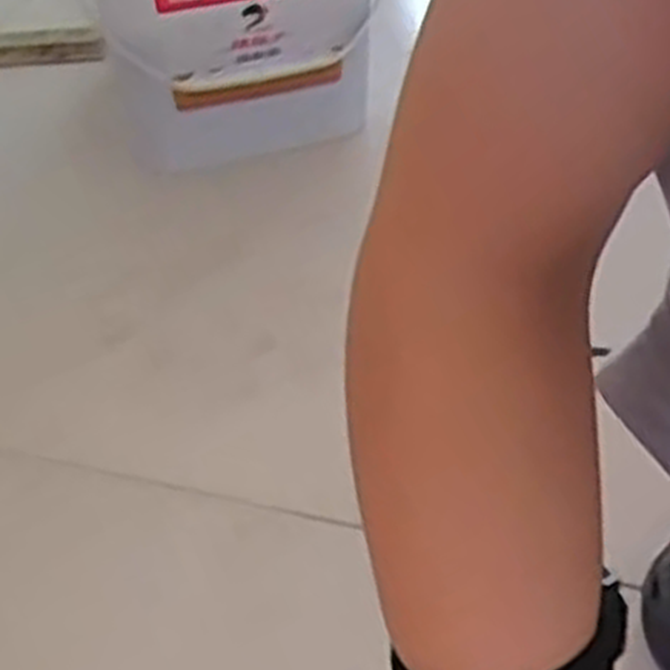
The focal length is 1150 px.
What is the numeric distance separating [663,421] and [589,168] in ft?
0.357

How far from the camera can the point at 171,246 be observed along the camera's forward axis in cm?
87.0

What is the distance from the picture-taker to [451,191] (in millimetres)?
335

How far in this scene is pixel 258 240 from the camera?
876 millimetres

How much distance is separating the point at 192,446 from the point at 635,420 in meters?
0.392

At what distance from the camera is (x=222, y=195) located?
917mm

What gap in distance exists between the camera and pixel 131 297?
2.732ft

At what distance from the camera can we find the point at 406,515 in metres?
0.348

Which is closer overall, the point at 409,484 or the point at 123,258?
the point at 409,484

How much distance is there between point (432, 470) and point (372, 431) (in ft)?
0.070

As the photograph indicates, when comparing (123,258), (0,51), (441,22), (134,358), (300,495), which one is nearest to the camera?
(441,22)

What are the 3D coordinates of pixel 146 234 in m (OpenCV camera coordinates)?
(-0.146, -0.078, 0.887)

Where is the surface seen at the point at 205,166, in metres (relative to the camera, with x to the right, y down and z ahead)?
(-0.107, -0.138, 0.934)

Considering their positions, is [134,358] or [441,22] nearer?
[441,22]

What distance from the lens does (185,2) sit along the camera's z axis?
83.6 cm

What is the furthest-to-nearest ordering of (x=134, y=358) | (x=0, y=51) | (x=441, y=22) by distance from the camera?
(x=0, y=51) > (x=134, y=358) > (x=441, y=22)

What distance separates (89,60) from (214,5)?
0.895 ft

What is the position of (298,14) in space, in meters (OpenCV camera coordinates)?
(-0.028, -0.249, 0.880)

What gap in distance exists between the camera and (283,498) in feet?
2.308

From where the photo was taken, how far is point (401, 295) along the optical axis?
343mm

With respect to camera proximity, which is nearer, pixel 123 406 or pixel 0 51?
pixel 123 406

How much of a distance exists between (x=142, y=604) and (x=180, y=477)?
85 millimetres

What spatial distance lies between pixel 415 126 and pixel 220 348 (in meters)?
0.463
